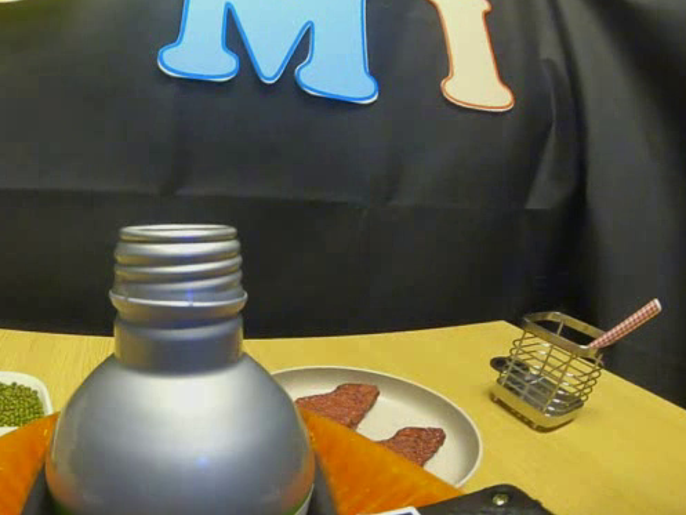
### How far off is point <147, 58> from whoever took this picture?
0.44 m

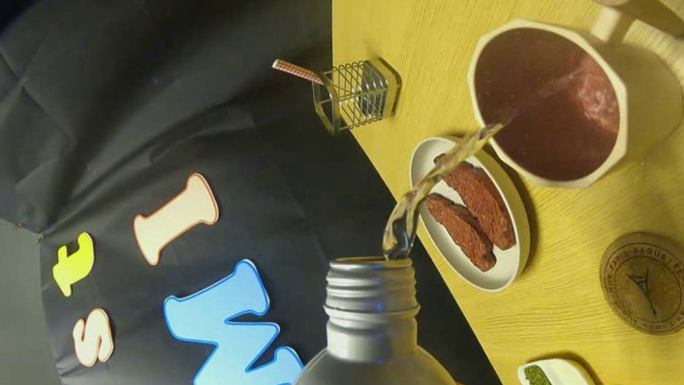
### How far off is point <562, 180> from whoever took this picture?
0.09 m

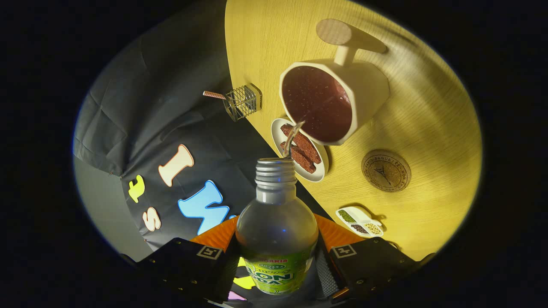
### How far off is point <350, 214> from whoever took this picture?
0.31 m

